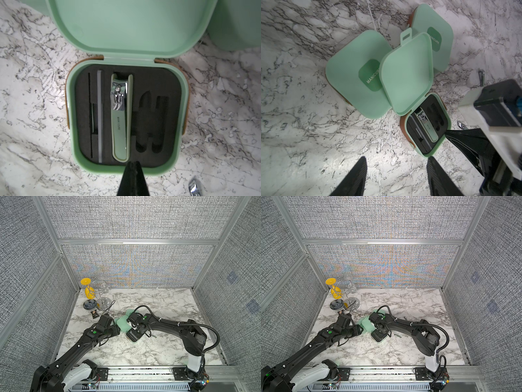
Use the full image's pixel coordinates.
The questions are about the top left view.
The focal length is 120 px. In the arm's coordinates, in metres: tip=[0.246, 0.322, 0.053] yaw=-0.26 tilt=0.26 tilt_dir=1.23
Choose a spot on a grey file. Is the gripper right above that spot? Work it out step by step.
Grey file: pixel (99, 117)
Where the gripper would land: (133, 147)
Gap right in the image ~ -0.035 m
Gap up in the image ~ 0.031 m
Image right, in the arm's axes = (cos(yaw), sin(yaw)) = (cos(-0.26), sin(-0.26)) = (0.966, -0.257)
Image up, in the arm's axes = (-sin(yaw), cos(yaw)) = (0.257, 0.966)
Move = gap right * image right + gap up * image up = -0.035 * (0.966, -0.257) + 0.031 * (0.257, 0.966) = (-0.026, 0.039) m
Goal = tip + move = (0.246, 0.322) + (-0.026, 0.039) = (0.220, 0.361) m
Distance to move = sqrt((-0.026)**2 + 0.039**2) = 0.047 m
Lined up (within 0.02 m)? 0.047 >= 0.02, so no
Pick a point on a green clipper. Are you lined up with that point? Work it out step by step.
Green clipper: pixel (120, 117)
Where the gripper would land: (133, 147)
Gap right in the image ~ -0.014 m
Gap up in the image ~ 0.033 m
Image right, in the arm's axes = (cos(yaw), sin(yaw)) = (cos(-0.26), sin(-0.26)) = (0.966, -0.257)
Image up, in the arm's axes = (-sin(yaw), cos(yaw)) = (0.257, 0.966)
Move = gap right * image right + gap up * image up = -0.014 * (0.966, -0.257) + 0.033 * (0.257, 0.966) = (-0.005, 0.035) m
Goal = tip + move = (0.246, 0.322) + (-0.005, 0.035) = (0.241, 0.357) m
Distance to move = sqrt((-0.005)**2 + 0.035**2) = 0.035 m
Lined up (within 0.02 m)? 0.035 >= 0.02, so no
